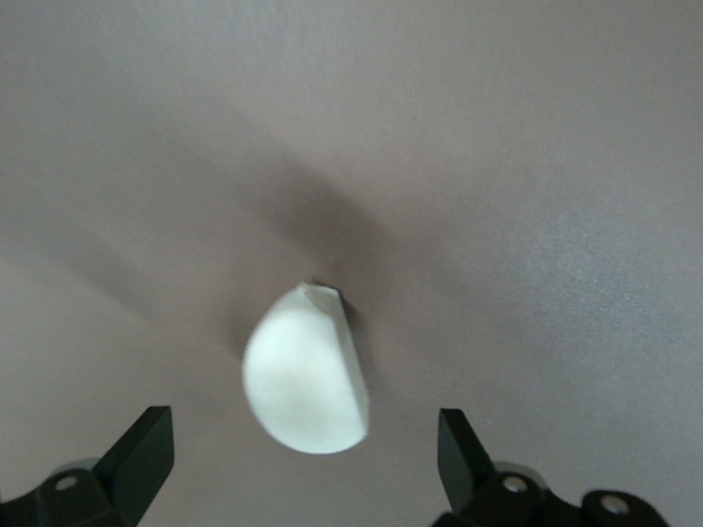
<question>how much distance between gripper fingers and the bun
Give it in centimeters. A rough figure will do. Format: JSON</question>
<answer>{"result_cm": 2}</answer>
